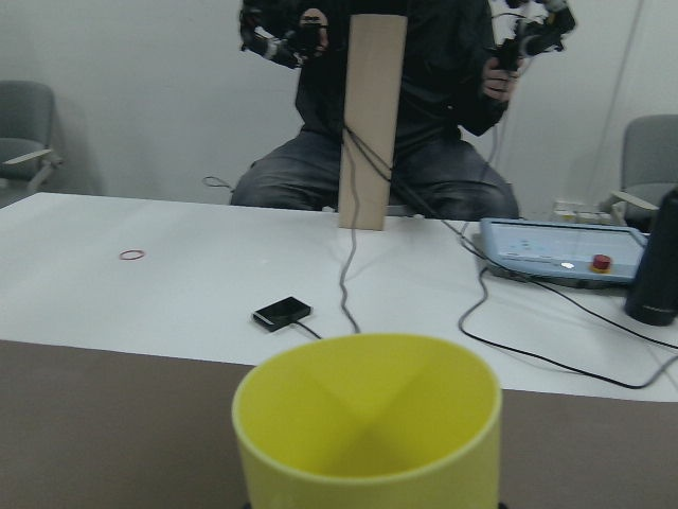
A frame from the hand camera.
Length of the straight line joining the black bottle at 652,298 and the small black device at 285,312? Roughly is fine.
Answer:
They're about 520 mm apart.
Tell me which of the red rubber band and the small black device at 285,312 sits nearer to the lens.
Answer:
That's the small black device.
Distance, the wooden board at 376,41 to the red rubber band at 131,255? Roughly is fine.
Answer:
Best guess: 564 mm.
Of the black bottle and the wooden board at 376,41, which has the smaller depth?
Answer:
The black bottle.
